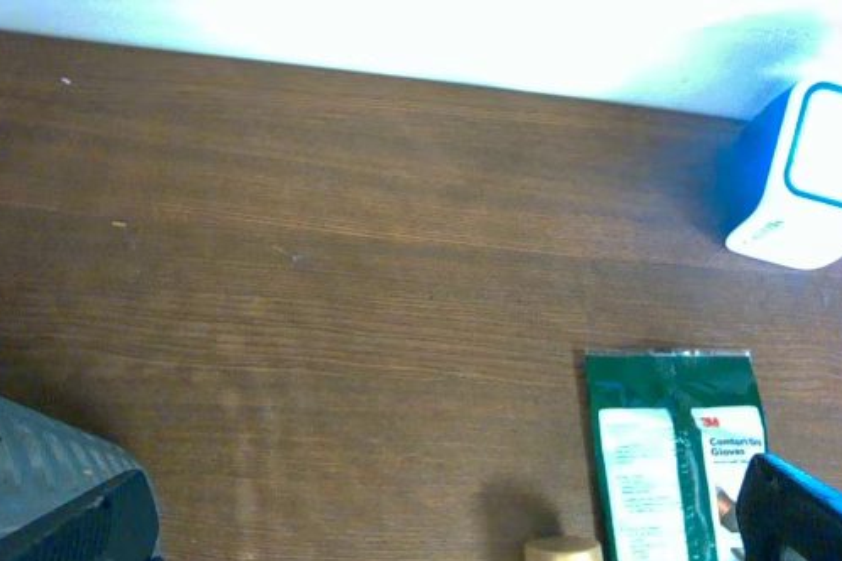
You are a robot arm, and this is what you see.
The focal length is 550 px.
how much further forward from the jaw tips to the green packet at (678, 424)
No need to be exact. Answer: I'd say 0.25 m.
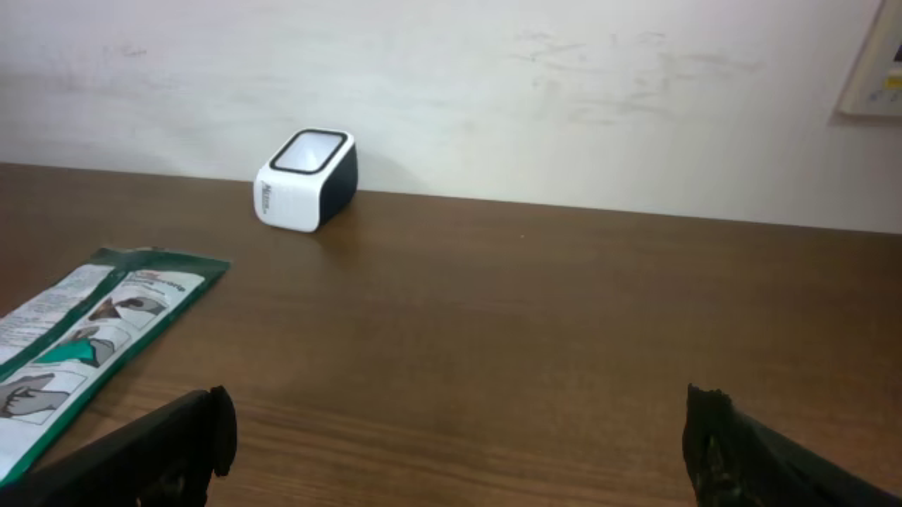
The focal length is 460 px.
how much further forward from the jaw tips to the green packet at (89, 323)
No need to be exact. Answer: I'd say 0.22 m.
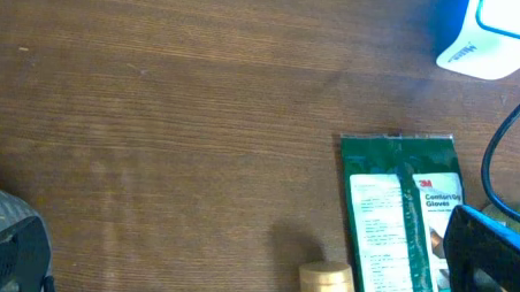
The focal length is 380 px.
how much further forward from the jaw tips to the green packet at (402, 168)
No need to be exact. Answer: I'd say 0.26 m.
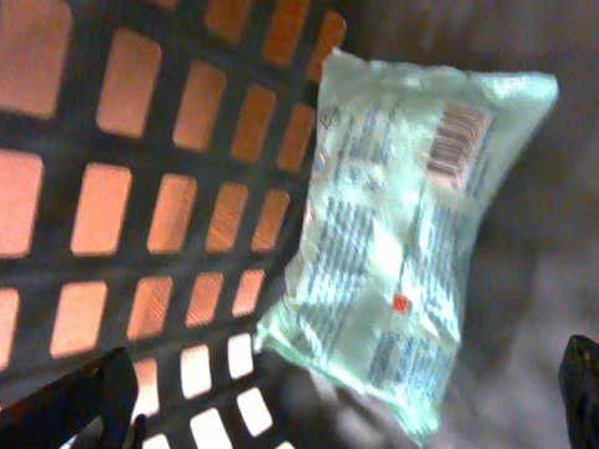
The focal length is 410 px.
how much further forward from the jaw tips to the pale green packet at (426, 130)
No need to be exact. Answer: I'd say 0.06 m.
